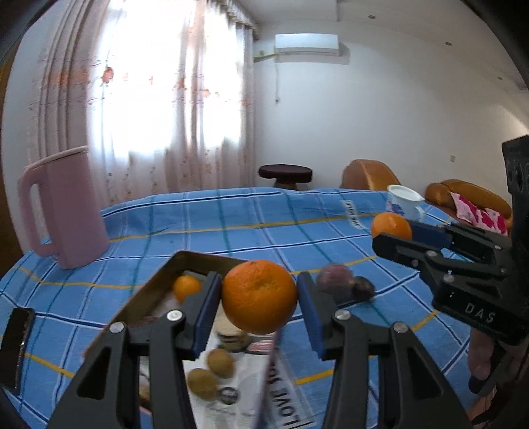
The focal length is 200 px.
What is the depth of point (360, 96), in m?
1.877
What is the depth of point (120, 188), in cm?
89.6
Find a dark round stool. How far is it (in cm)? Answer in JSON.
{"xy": [285, 172], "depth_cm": 201.7}
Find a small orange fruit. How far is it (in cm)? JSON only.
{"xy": [186, 286], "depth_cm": 21.5}
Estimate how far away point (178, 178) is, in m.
1.327
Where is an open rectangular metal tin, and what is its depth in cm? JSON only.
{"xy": [145, 289], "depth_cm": 19.0}
